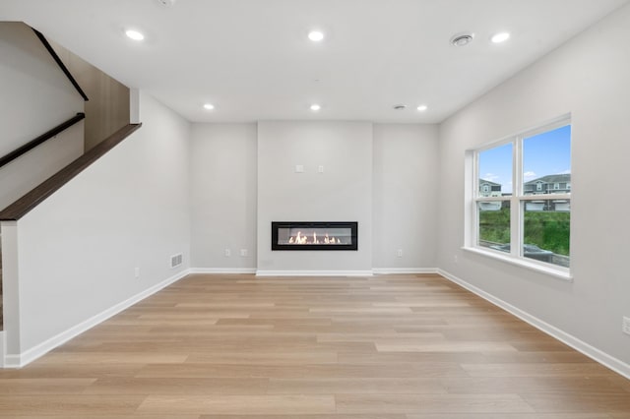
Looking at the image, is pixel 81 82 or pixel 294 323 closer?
pixel 294 323

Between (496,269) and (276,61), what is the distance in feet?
10.9

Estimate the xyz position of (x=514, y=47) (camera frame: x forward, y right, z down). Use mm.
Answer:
(2324, 1721, -1398)

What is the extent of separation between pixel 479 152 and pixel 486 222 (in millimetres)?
977

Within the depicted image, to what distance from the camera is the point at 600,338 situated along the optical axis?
196 centimetres

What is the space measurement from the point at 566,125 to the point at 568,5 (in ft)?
3.36

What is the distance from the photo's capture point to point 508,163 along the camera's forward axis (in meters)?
3.21

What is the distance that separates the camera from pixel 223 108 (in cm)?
387

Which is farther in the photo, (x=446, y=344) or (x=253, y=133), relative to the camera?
(x=253, y=133)

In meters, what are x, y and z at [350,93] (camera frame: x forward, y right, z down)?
(3.32, 0.44, -1.43)

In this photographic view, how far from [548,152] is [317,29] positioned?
247 centimetres

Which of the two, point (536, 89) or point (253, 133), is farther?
point (253, 133)

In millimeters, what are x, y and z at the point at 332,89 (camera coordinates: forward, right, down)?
(3170, 203, -1420)

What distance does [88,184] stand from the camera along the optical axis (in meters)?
2.54

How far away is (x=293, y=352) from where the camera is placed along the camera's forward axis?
2088 mm

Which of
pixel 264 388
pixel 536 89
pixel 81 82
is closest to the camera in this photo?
pixel 264 388

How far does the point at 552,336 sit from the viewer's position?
2338 mm

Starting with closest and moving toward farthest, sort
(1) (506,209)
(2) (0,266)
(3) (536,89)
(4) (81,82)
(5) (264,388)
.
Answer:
(5) (264,388), (2) (0,266), (3) (536,89), (1) (506,209), (4) (81,82)

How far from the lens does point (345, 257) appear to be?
4.43 meters

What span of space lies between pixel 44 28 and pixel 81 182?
1.22 m

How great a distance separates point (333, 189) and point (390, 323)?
236 cm

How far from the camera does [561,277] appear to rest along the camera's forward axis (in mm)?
2266

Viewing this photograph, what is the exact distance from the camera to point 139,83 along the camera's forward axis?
3074mm
